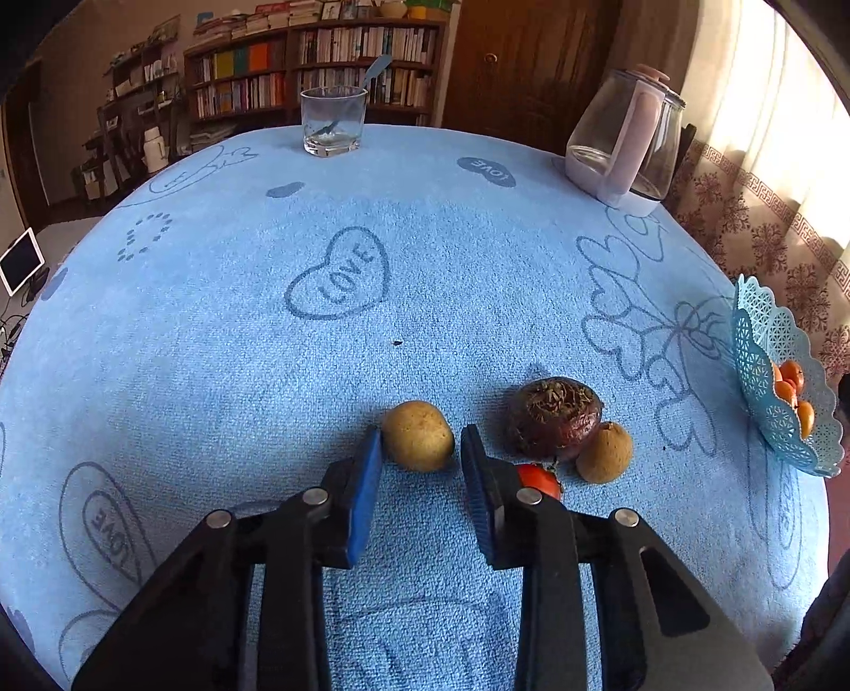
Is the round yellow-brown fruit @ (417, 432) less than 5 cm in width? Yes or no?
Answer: Yes
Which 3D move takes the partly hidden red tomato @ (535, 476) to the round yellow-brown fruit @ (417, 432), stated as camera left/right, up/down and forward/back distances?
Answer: Left: 4.2 cm; up: 1.6 cm; forward: 0.6 cm
